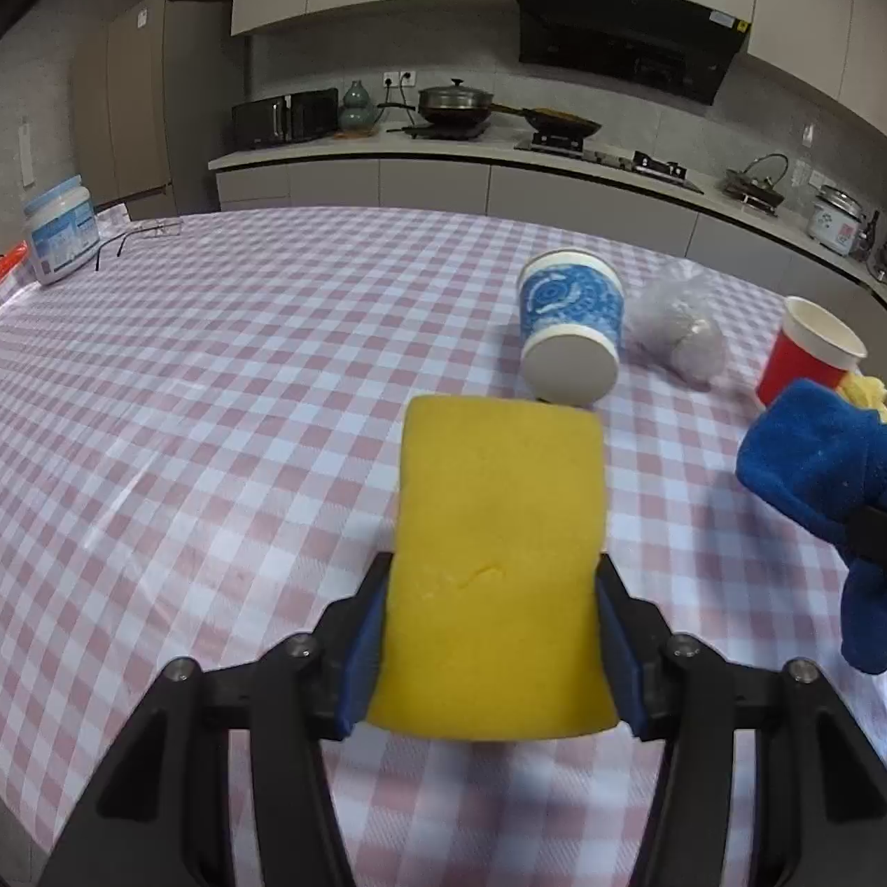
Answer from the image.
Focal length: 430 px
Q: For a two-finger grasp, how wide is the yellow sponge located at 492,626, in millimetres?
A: roughly 51 mm
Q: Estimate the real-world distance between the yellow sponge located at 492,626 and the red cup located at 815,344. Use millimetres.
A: About 256 mm.
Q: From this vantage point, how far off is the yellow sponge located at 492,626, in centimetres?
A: Around 9.7 cm.
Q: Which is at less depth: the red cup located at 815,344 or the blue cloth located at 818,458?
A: The closer one is the blue cloth.
